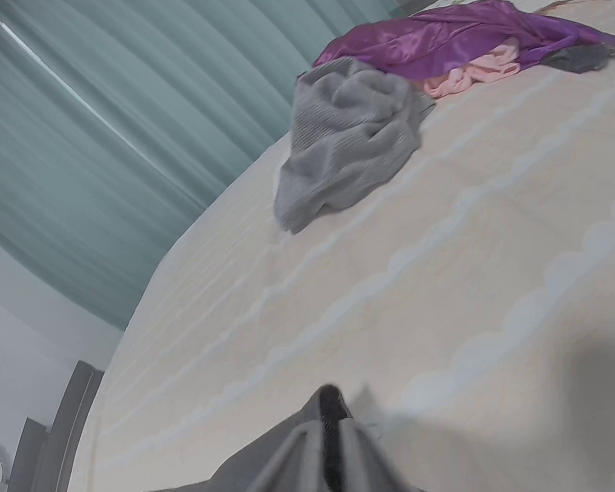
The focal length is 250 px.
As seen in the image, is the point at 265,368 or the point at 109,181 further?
the point at 109,181

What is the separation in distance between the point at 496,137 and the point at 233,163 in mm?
1454

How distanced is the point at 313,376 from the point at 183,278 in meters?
0.54

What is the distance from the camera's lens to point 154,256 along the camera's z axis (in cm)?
171.9

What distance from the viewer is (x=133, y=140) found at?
50.72 inches

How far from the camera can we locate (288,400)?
0.451 feet

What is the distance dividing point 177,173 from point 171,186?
0.320 ft

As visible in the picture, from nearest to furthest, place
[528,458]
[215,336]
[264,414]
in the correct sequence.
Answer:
[528,458] < [264,414] < [215,336]

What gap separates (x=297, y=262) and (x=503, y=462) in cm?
21.1

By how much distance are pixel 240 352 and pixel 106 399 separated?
2.149 ft

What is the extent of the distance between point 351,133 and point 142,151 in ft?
5.17

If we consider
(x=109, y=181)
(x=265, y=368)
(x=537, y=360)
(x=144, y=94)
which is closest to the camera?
(x=537, y=360)

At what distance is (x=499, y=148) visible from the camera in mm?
160

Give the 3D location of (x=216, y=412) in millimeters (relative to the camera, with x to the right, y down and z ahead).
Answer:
(-78, 134, 175)

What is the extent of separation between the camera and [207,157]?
141.0 centimetres

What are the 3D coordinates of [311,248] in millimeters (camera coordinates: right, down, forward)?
(4, 2, 240)

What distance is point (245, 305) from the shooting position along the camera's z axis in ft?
0.84

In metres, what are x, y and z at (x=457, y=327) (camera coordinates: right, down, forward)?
(0.070, 0.036, 0.101)

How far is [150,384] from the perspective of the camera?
1.052ft

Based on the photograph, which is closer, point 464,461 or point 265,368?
point 464,461

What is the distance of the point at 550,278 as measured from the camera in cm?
8.3

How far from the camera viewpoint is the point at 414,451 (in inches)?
2.99
